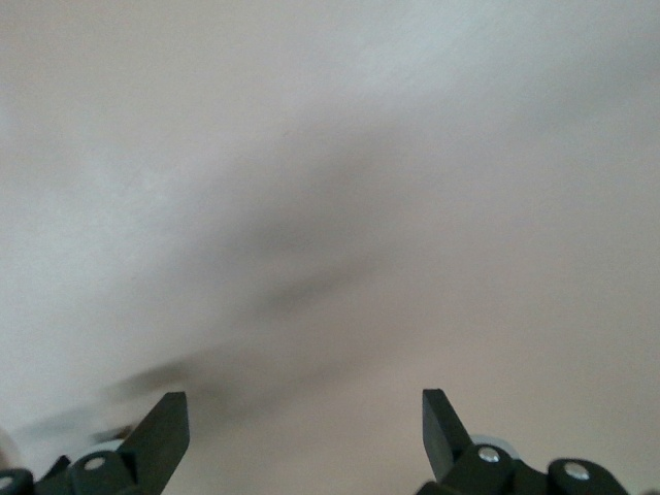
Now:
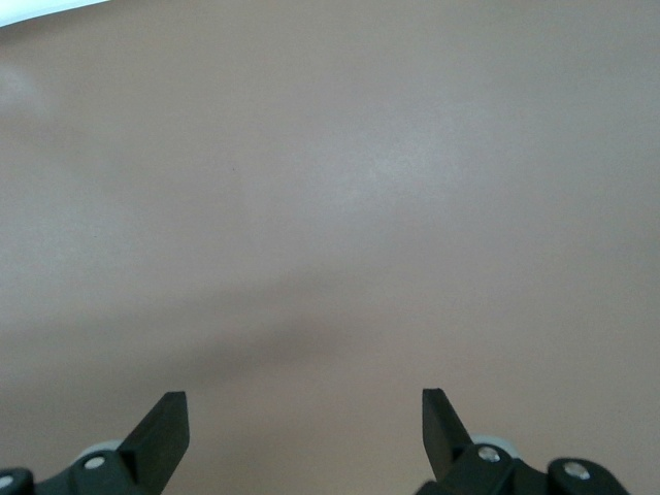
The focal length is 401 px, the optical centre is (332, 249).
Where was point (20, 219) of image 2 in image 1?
[48, 282]
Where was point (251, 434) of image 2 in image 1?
[406, 461]
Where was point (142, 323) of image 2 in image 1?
[238, 368]
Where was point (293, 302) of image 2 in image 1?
[428, 306]
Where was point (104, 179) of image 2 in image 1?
[122, 206]
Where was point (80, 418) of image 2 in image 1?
[208, 471]
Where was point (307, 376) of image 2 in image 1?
[467, 390]
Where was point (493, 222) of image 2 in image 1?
out of view
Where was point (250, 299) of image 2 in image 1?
[366, 315]
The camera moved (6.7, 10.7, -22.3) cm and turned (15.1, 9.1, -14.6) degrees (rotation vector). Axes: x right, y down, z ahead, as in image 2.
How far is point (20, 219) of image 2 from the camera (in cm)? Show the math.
Same point in image 1: (48, 282)
Lens distortion: small
Without the rotation = (48, 282) rotated by (-15.1, -9.1, 14.6) degrees = (-87, 307)
Disparity in x = -87 - 20 = -107 px
Pixels from centre = -87 - 332 = -419 px
Depth = (focal length * move right - pixels from centre * move ahead) / disparity = (401 * 6.7 - (-419) * (-22.3)) / (-107) = (2686.7 - 9343.7) / (-107) = -6657 / (-107) = 62.2 cm
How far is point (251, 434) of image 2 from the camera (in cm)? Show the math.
Same point in image 1: (406, 461)
Lens distortion: small
Without the rotation = (406, 461) rotated by (-15.1, -9.1, 14.6) degrees = (268, 626)
Disparity in y = 626 - 434 = 192 px
Pixels from centre = 626 - 249 = 377 px
Depth = (focal length * move down - pixels from centre * move ahead) / disparity = (401 * 10.7 - 377 * (-22.3)) / 192 = (4290.7 - (-8407.1)) / 192 = 12697.8 / 192 = 66.1 cm
